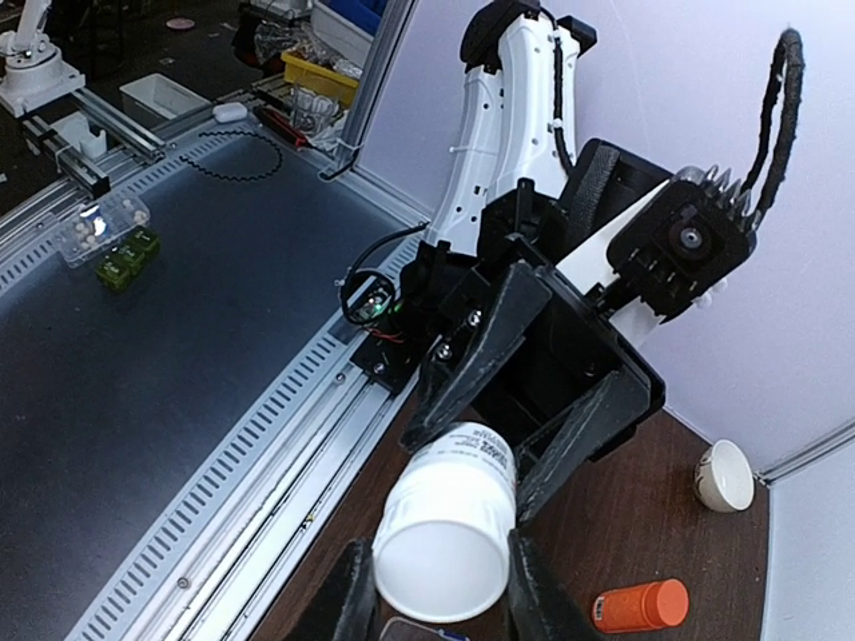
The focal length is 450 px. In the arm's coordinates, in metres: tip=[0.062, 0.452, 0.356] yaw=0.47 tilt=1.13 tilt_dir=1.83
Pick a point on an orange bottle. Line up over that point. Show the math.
Orange bottle: at (651, 606)
Going straight down, the gripper lands at: (441, 559)
Gap right in the image: about 0.335 m
Gap up in the image: about -0.024 m
Image right, in the arm's axes = (cos(yaw), sin(yaw)) = (cos(0.47), sin(0.47)) = (0.892, 0.453)
Image up, in the arm's axes = (-sin(yaw), cos(yaw)) = (-0.453, 0.892)
Move = gap right * image right + gap up * image up = 0.335 * (0.892, 0.453) + (-0.024) * (-0.453, 0.892) = (0.310, 0.130) m
New position = tip + move = (0.062, 0.452) + (0.310, 0.130) = (0.372, 0.582) m
Distance to move = sqrt(0.310^2 + 0.130^2) = 0.336 m
Already lined up (within 0.02 m)? 0.336 >= 0.02, so no
